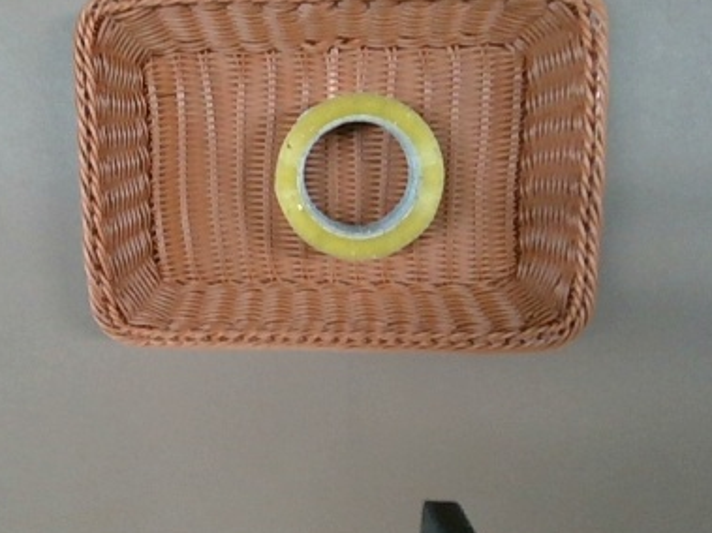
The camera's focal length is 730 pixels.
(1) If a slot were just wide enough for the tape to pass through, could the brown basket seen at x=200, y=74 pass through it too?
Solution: no
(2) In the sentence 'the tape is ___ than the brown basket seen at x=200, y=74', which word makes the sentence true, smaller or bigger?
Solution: smaller
